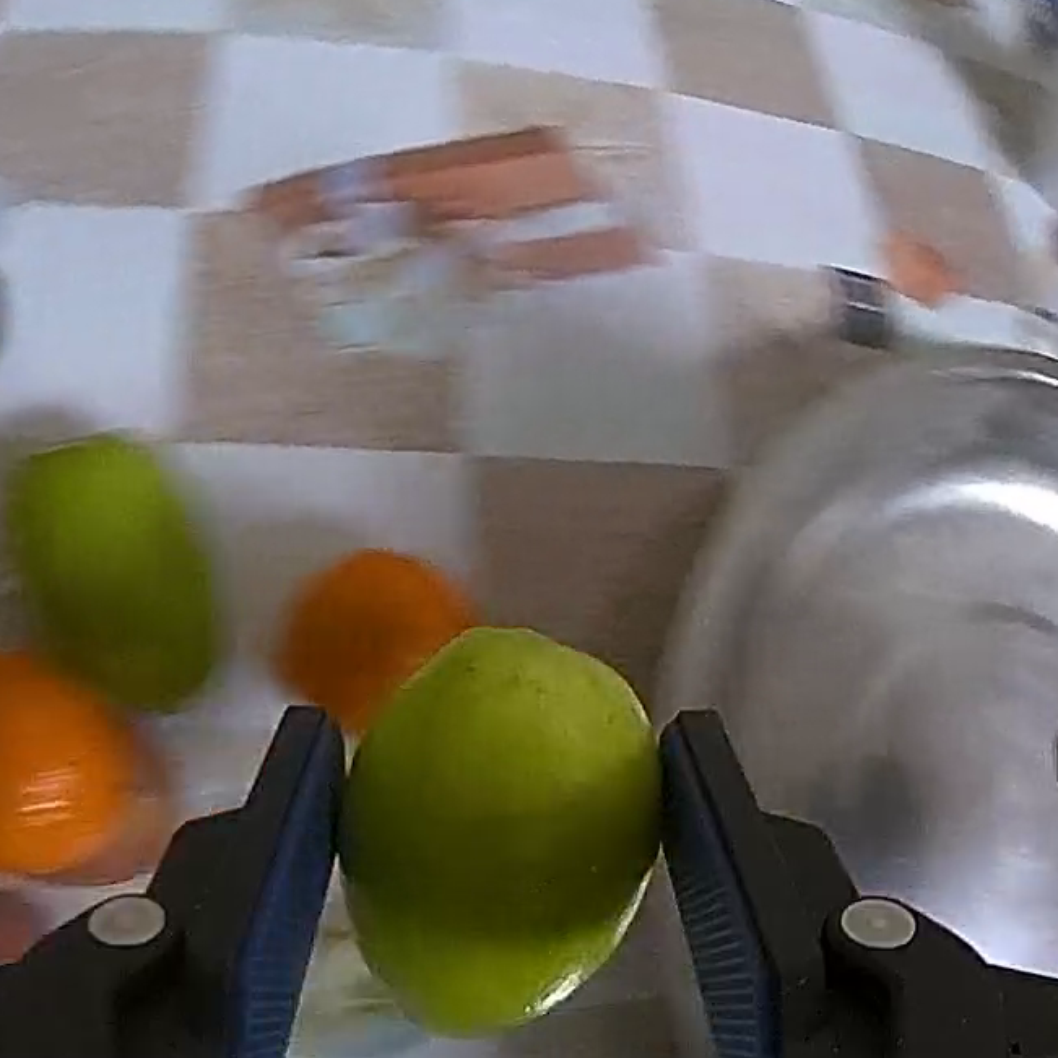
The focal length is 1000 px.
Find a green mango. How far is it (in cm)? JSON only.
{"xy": [498, 831], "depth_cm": 9.9}
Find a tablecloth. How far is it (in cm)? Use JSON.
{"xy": [311, 108], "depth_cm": 25.1}
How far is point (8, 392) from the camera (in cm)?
20.6
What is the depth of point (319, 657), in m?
0.177
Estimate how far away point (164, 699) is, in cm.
17.2
